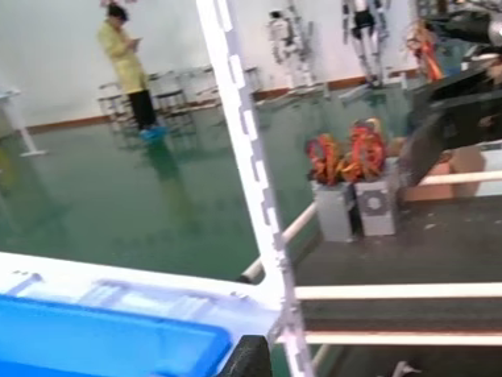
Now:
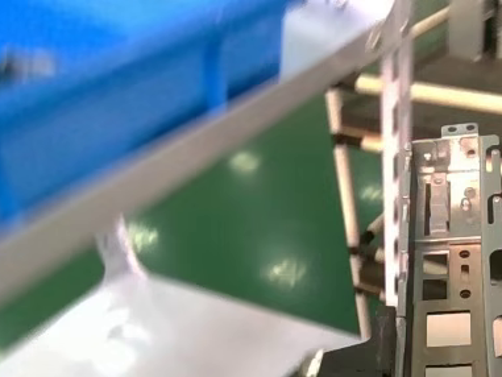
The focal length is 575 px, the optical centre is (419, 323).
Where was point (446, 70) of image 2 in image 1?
[326, 258]
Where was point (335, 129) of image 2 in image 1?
hidden
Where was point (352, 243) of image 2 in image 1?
out of view
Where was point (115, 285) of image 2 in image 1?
out of view
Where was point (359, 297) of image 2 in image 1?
out of view
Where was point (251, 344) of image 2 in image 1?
out of view
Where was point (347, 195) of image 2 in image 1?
out of view
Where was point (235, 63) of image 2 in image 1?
out of view
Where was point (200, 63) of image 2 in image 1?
out of view
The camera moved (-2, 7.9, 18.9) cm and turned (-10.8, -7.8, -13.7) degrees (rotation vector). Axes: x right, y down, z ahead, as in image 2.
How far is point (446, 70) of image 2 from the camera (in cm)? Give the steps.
Match in image 1: (326, 258)
Lens distortion: small
Corrected for the turn = (326, 258) rotated by (10.8, 7.8, 13.7) degrees = (434, 135)
Parallax in y = 135 - 70 = 65 px
Pixels from centre = 135 - 323 = -188 px
Depth = (focal length * move down - pixels from centre * move ahead) / parallax = (575 * 7.9 - (-188) * 18.9) / 65 = (4542.5 - (-3553.2)) / 65 = 8095.7 / 65 = 124.5 cm
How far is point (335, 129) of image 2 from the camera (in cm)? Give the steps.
Match in image 1: hidden, so can't triangulate
Depth: about 111.0 cm
